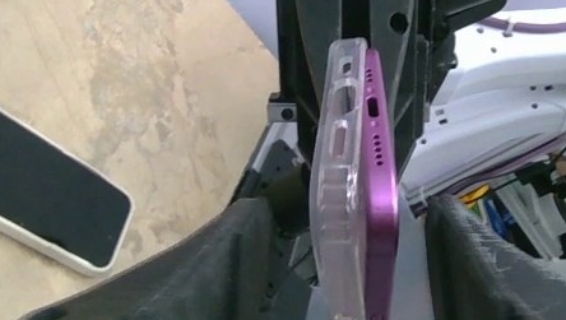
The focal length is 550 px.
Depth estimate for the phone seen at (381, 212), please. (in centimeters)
Roughly 12.3 cm from the viewpoint.

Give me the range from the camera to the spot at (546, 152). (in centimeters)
About 75.0 cm.

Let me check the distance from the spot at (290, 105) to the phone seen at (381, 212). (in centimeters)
Approximately 14.9 cm.

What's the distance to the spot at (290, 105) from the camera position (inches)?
Maybe 10.5 in.

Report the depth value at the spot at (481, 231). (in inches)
4.3 in.

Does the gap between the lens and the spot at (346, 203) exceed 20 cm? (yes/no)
no

